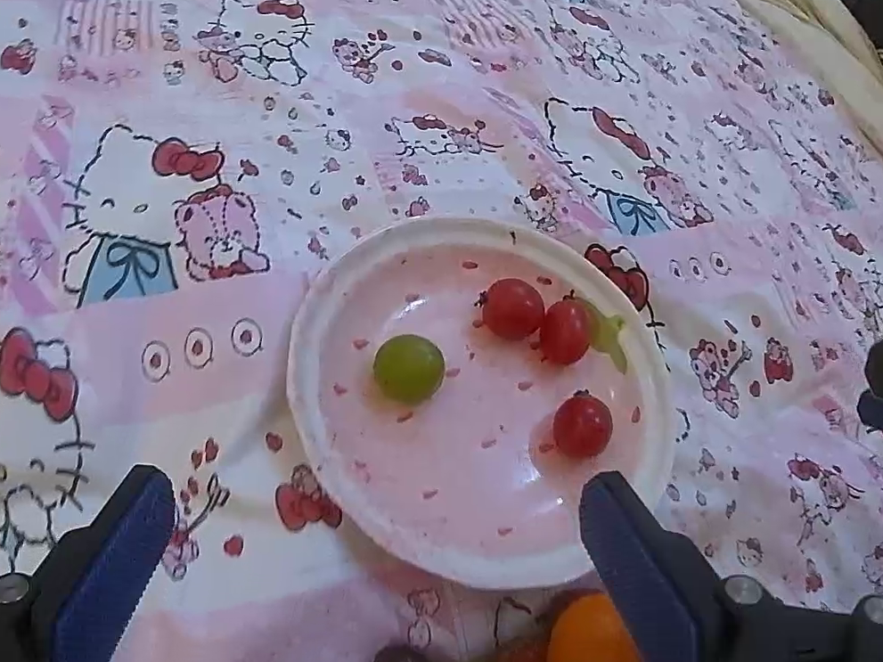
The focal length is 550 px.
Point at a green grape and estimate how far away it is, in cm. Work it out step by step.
Pixel: (408, 366)
Edge pixels: (373, 368), (444, 368)
Span in the image = 444 - 373 = 71 px
Physical span ≈ 3.3 cm
Depth = focal length * physical span / span in the image = 550 * 3.3 / 71 = 25.6 cm
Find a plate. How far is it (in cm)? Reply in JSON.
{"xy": [458, 483], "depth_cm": 24.8}
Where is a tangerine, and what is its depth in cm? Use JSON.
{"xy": [592, 656], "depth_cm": 16.5}
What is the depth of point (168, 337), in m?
0.246
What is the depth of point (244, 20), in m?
0.399
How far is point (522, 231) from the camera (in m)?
0.307
